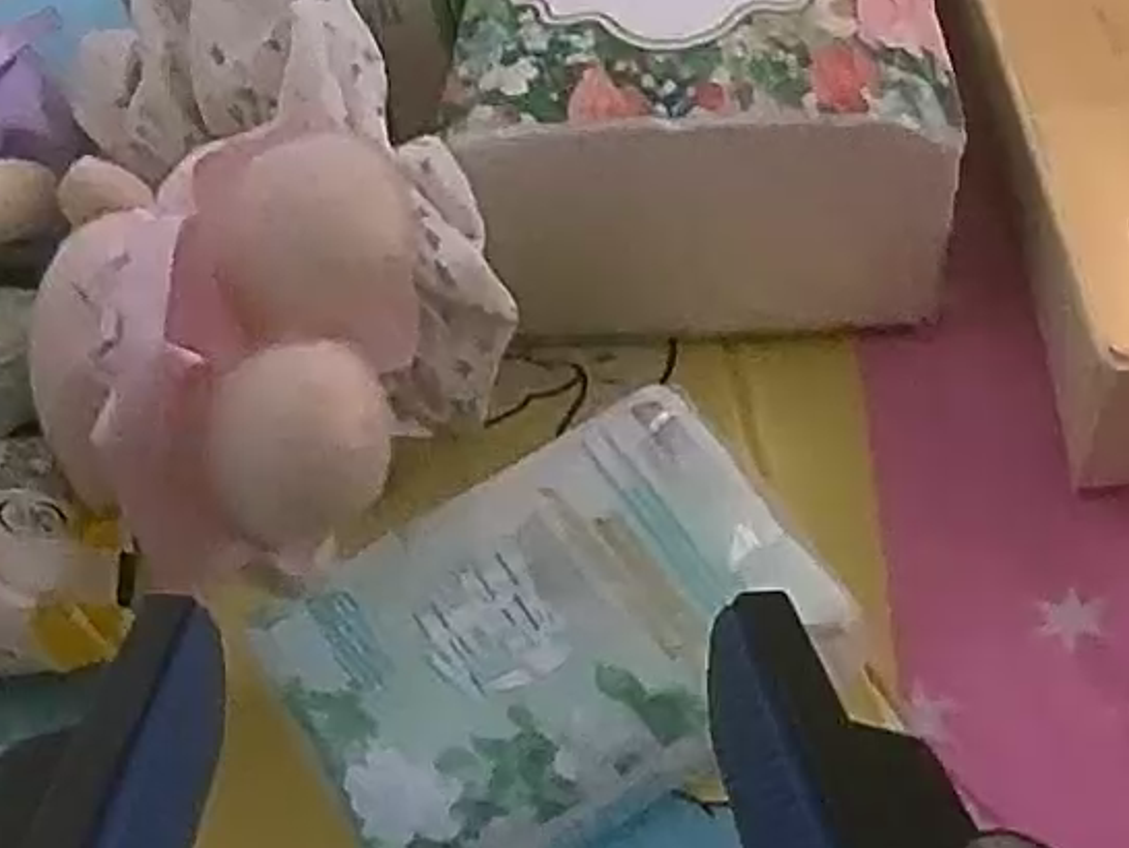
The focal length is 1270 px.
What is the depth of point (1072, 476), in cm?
19.4
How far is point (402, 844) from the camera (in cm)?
15.6
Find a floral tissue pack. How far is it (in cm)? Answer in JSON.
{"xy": [702, 116], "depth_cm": 18.9}
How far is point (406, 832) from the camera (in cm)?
15.7
